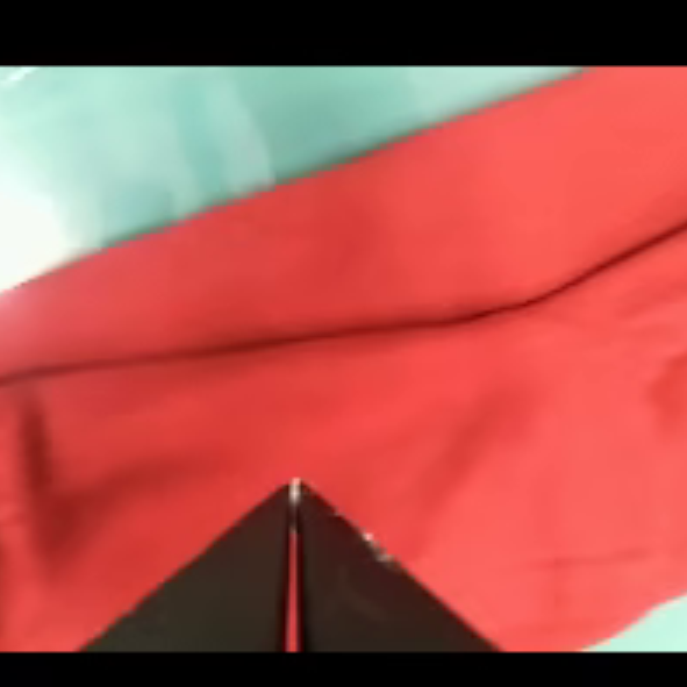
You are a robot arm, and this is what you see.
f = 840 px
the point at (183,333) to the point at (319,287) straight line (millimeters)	44
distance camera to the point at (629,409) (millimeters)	278
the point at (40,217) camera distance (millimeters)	242
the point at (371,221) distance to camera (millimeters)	262
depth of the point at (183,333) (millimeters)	254
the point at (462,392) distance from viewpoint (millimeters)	268
